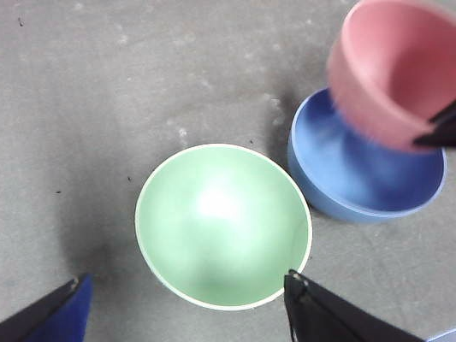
Query: For someone facing the lens head-on, which arm, left or right, would have to reach across their body to touch the blue bowl at x=356, y=179?
Result: right
Query: Suppose someone pokes the blue bowl at x=356, y=179 so it slides right in the picture; does it go away from the centre or toward the centre of the frame?
Result: away from the centre
